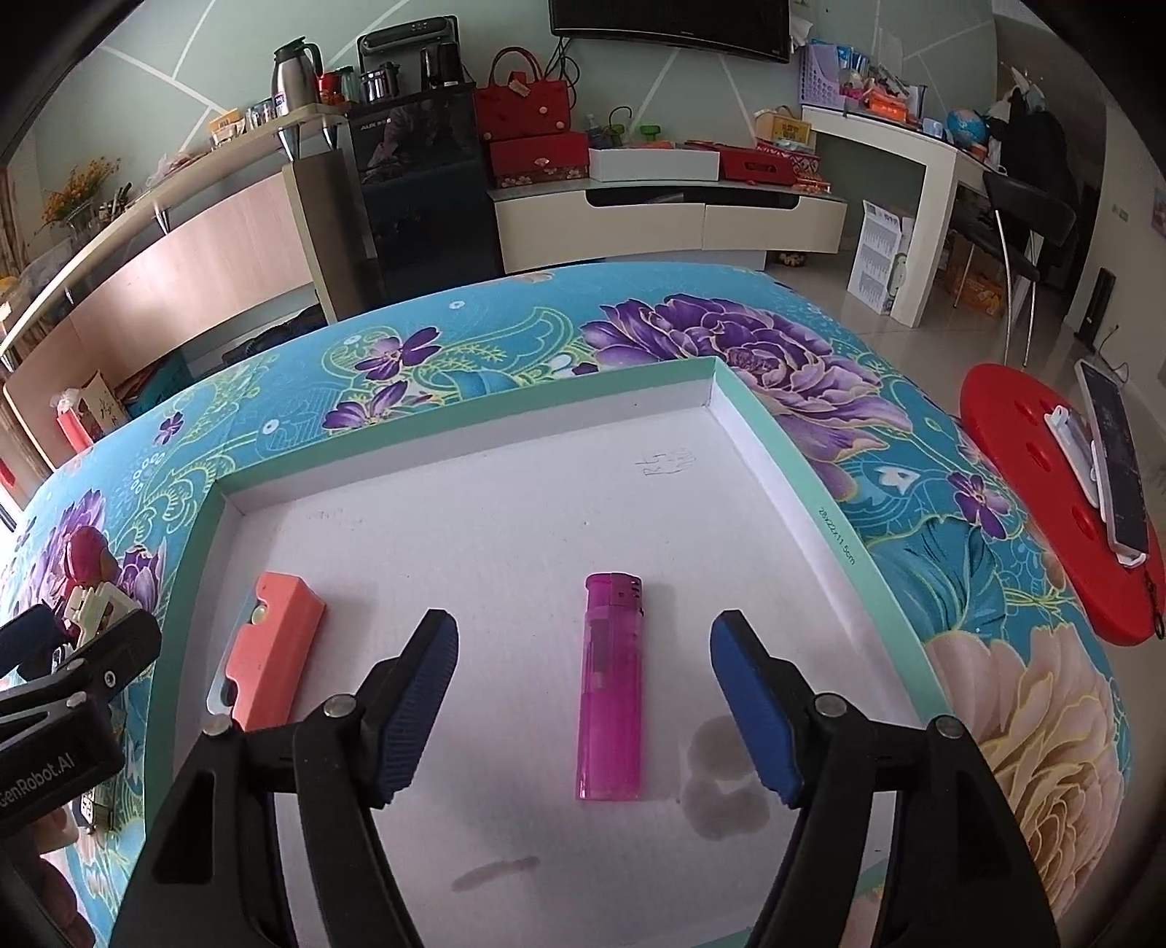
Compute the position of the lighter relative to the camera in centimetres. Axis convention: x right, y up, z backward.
0.9, -5.9, -13.4
